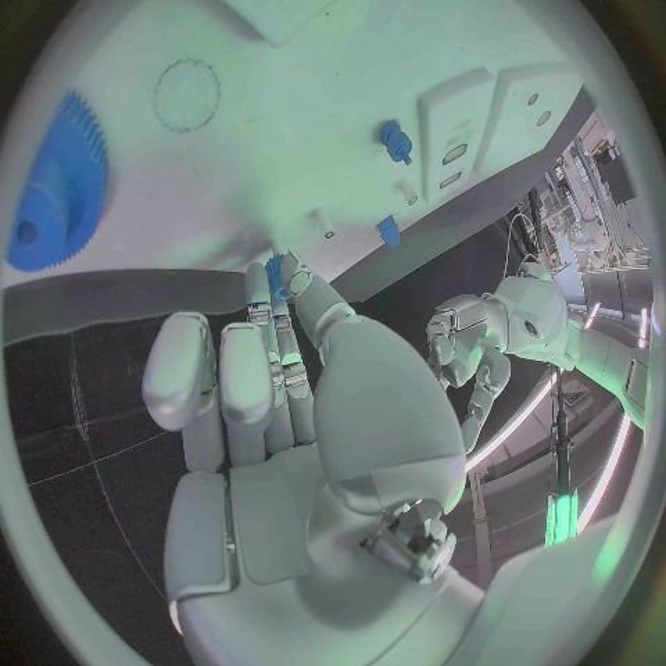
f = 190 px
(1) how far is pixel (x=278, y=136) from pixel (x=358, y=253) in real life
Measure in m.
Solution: 0.192
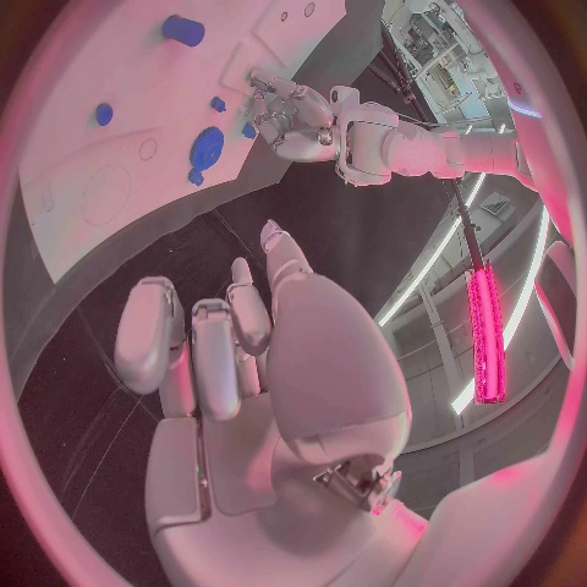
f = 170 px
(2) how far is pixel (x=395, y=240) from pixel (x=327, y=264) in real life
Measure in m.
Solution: 0.557
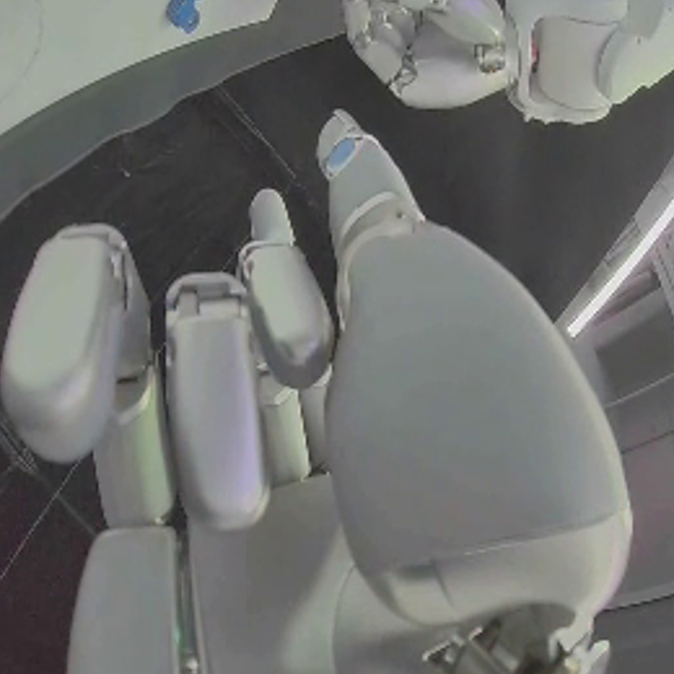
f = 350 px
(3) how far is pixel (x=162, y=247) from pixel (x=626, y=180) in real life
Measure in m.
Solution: 1.480
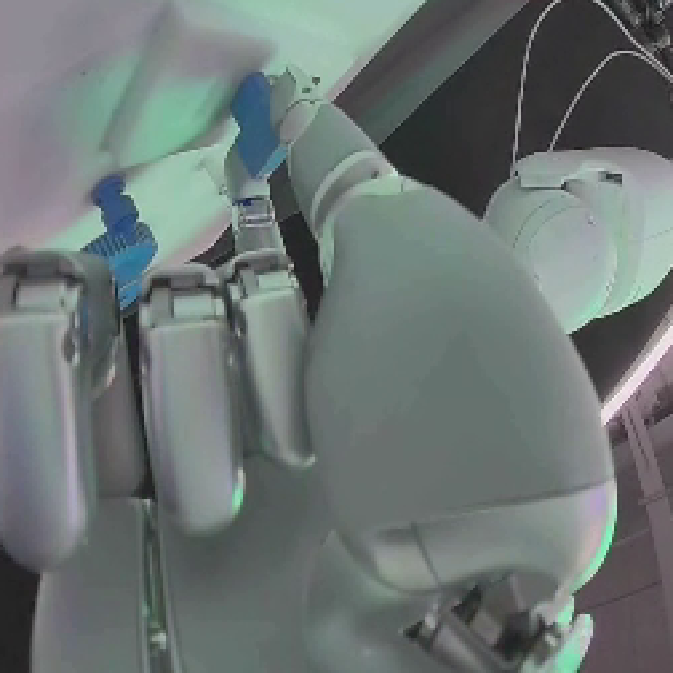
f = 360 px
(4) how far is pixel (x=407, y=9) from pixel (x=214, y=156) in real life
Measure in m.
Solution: 0.128
